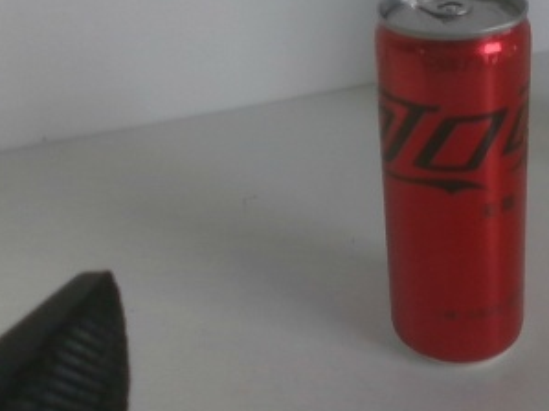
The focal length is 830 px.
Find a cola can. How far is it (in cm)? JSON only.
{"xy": [452, 175], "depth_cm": 29.5}
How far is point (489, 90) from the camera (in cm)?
27.7
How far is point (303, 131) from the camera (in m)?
0.55
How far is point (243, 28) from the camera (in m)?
0.57
